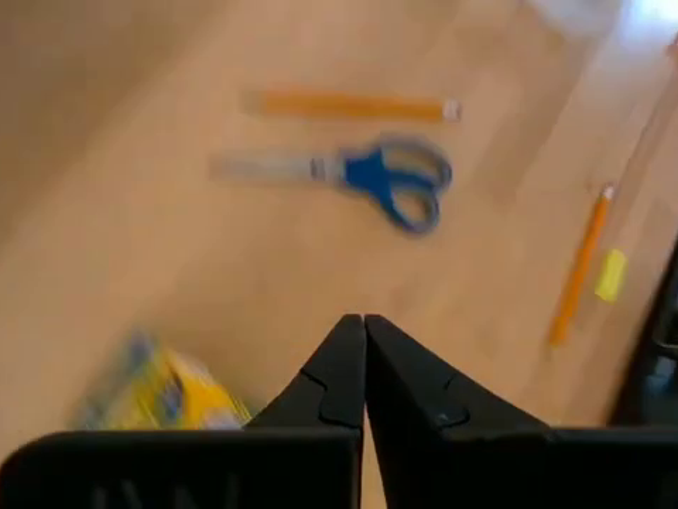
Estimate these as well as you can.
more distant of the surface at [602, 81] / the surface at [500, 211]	surface at [602, 81]
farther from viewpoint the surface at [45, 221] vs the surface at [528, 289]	surface at [528, 289]
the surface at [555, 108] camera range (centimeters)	45
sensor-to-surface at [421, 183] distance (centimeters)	38
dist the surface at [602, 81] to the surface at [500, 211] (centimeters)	20
